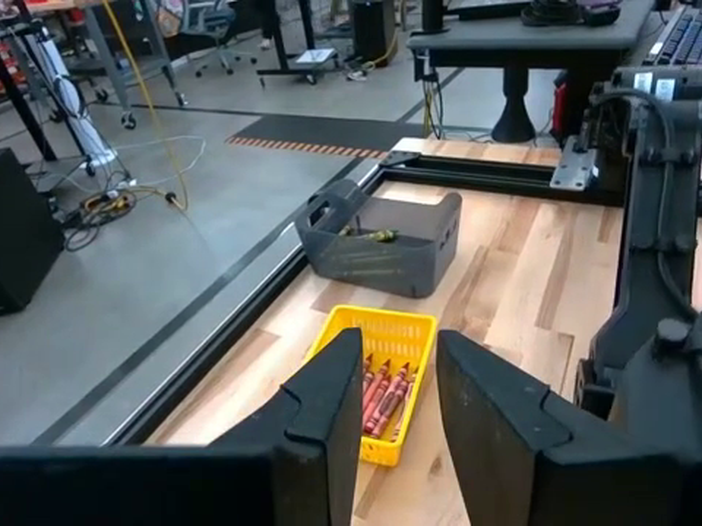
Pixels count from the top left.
Q1. How distant is the yellow bin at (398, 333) from the gripper fingertips? (in cm)
A1. 39.7

